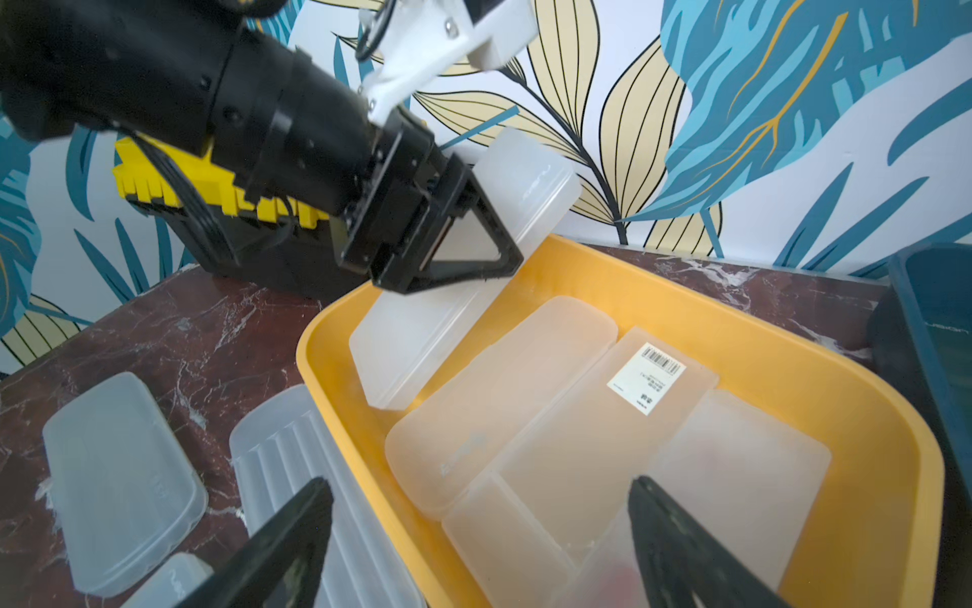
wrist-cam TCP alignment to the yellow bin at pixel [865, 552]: Right 17.4 cm; down 7.5 cm.
